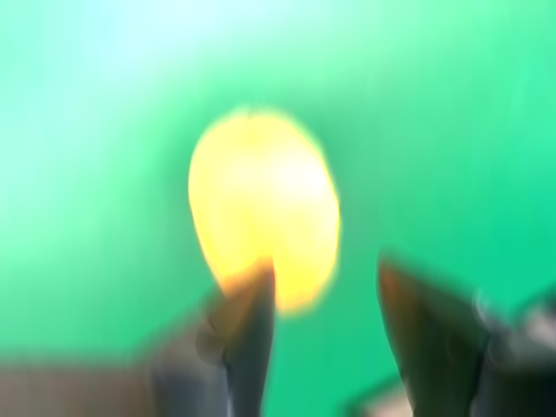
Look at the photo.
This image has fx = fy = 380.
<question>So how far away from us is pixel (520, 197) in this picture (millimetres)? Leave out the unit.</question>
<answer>203</answer>
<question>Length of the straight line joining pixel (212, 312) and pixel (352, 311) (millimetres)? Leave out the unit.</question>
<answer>158</answer>
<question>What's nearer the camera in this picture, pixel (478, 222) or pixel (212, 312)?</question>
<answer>pixel (212, 312)</answer>
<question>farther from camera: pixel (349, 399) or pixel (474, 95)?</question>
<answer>pixel (349, 399)</answer>
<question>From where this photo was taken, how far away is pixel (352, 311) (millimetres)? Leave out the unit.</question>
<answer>213</answer>
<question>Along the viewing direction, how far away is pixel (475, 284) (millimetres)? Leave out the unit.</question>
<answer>219</answer>
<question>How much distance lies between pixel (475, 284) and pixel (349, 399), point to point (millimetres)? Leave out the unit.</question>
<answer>107</answer>
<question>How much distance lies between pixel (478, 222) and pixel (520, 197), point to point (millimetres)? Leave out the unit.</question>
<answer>27</answer>
